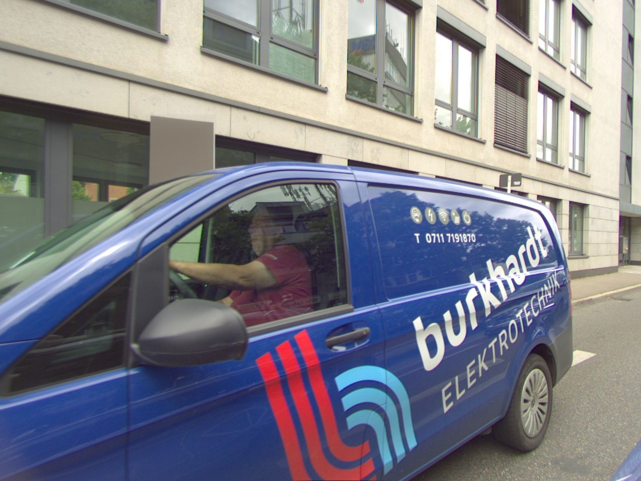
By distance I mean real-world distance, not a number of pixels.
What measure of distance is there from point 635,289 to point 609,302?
3550 millimetres

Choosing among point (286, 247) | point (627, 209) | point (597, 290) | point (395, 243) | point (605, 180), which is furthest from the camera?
point (627, 209)

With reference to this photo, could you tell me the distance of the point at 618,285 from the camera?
474 inches

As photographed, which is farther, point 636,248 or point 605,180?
point 636,248

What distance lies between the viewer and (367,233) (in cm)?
180

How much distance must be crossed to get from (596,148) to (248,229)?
1827cm

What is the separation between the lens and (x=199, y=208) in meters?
1.48

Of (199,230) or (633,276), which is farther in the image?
(633,276)

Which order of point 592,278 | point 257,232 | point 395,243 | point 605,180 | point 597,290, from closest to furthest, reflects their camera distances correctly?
point 257,232 < point 395,243 < point 597,290 < point 592,278 < point 605,180

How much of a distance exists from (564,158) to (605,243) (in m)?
5.10

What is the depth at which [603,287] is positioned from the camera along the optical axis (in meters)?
11.6

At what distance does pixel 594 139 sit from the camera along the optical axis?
599 inches

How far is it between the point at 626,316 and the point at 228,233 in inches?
363

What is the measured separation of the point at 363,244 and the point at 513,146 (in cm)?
1097

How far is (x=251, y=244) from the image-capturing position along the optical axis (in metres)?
1.60

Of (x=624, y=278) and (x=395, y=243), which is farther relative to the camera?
(x=624, y=278)

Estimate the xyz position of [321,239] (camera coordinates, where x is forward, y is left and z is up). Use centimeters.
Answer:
(206, 0, 1)

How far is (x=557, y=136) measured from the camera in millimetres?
13794

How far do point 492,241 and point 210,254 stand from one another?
5.97 ft

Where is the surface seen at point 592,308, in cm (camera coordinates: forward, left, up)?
(869, -612, -148)

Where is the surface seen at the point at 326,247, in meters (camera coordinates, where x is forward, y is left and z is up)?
(2.17, -0.03, -0.04)

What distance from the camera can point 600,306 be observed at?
29.6 ft

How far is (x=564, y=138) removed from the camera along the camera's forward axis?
13.6 metres
